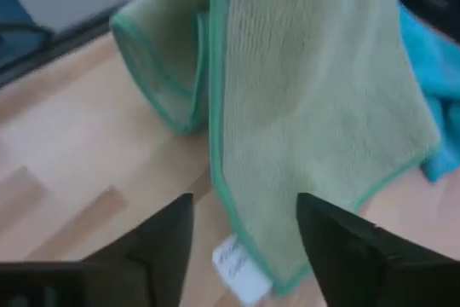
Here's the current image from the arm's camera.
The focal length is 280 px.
The sideways and vertical offset from the gripper's axis to the turquoise towel at (453, 75) is 20.7 cm to the right and 3.6 cm up.
To touch the small white tag, the robot must shift its gripper 0.6 cm to the right, 6.6 cm down and 2.3 cm forward.
Projected onto the approach axis, the distance from the fingertips to the turquoise towel at (453, 75) comes to 17.0 cm.
